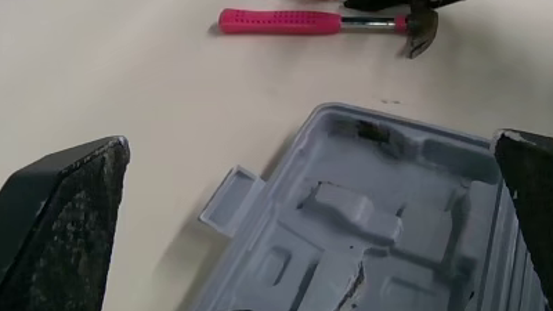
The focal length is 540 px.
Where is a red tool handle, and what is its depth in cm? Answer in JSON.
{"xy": [293, 22], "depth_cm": 43.6}
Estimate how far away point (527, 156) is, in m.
0.09
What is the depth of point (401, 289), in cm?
25.0
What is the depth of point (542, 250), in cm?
8.7
